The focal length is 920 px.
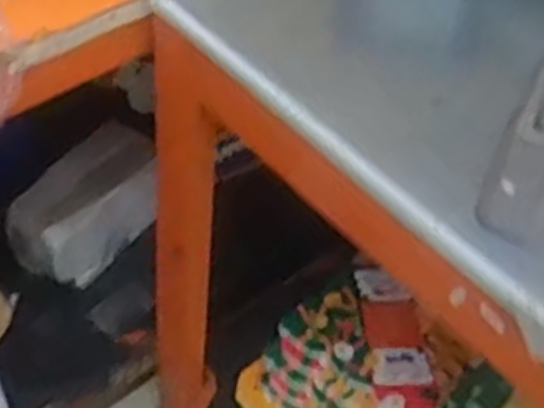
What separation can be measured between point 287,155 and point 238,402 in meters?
0.670

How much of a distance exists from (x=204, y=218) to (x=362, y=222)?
0.375m

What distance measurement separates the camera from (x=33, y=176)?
1524 millimetres

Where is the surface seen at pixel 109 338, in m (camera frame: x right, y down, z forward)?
(-0.262, 0.215, 1.521)

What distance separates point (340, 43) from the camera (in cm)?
99.8

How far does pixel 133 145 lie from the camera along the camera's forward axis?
1.601m

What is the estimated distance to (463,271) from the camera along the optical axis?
2.584 feet

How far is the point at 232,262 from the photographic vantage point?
154.0cm

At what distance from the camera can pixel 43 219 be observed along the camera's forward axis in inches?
60.88

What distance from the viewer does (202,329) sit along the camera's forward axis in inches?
53.67

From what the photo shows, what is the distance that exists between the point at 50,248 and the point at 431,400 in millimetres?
650

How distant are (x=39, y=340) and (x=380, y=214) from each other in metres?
0.924

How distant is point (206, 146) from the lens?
1101mm

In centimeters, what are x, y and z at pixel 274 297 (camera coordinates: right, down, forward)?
(0.4, 15.1, 154.0)

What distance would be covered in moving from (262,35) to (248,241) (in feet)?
1.953

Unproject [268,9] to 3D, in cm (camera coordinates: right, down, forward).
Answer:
(-0.4, -21.3, 99.4)

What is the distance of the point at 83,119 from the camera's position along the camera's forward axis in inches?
60.95
